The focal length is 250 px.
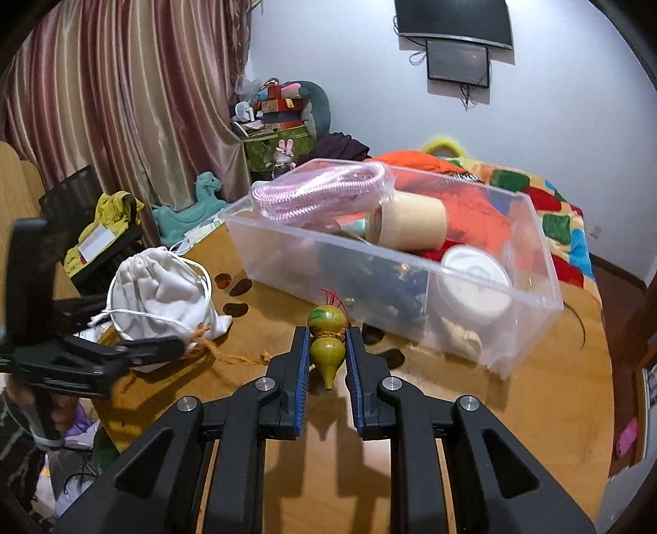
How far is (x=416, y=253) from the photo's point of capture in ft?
0.726

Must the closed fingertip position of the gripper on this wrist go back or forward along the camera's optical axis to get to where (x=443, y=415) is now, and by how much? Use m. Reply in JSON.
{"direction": "back", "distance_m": 0.066}

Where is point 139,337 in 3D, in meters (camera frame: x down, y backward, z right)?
(0.049, -0.151, -0.139)

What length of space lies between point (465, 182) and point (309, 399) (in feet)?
0.791

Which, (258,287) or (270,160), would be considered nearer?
(258,287)

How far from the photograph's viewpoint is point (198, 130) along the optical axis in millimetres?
1498

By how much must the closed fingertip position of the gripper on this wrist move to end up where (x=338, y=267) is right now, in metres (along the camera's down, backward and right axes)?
(-0.040, -0.035, 0.009)

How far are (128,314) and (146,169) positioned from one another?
1674mm

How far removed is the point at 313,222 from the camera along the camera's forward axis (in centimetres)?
18.1

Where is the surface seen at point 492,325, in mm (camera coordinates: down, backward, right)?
(31, -123, 100)

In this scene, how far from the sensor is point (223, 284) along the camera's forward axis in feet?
0.819

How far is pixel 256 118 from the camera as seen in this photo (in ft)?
5.550

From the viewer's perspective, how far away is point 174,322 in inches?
6.45

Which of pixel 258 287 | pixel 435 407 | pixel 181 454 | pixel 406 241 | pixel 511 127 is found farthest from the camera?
pixel 511 127

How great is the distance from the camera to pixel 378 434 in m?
0.065

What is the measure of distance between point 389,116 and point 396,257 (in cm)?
179.8

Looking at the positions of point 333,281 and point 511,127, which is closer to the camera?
point 333,281

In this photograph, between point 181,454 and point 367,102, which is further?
point 367,102

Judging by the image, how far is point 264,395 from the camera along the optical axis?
0.071 meters

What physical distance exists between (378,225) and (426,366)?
0.125 m

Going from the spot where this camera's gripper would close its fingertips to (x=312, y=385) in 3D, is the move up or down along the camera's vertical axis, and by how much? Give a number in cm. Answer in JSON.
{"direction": "down", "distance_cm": 4.0}

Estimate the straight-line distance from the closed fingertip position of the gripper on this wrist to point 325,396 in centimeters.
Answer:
5.1

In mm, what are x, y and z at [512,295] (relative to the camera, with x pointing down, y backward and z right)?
(12, -103, 96)

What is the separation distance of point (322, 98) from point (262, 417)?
201.3 cm

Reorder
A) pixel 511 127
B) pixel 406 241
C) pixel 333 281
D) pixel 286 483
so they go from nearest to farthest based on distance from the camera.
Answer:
pixel 286 483 < pixel 333 281 < pixel 406 241 < pixel 511 127

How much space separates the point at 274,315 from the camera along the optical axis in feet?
0.695

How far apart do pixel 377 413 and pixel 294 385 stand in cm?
2.9
